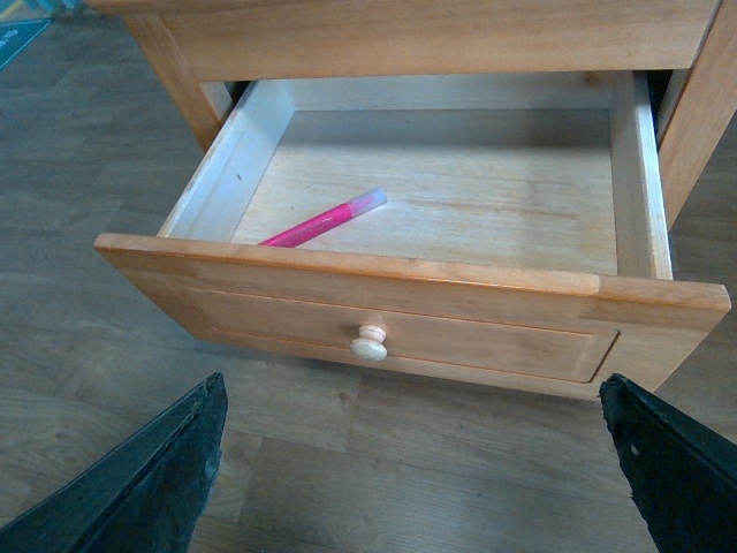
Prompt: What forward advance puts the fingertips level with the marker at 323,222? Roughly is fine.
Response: 31 cm from the fingertips.

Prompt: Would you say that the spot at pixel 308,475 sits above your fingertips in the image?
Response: No.

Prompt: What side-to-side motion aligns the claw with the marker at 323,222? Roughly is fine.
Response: From here, 5 cm left.

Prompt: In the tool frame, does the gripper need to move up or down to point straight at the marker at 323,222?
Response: Move down.

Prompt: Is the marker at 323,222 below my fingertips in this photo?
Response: No.

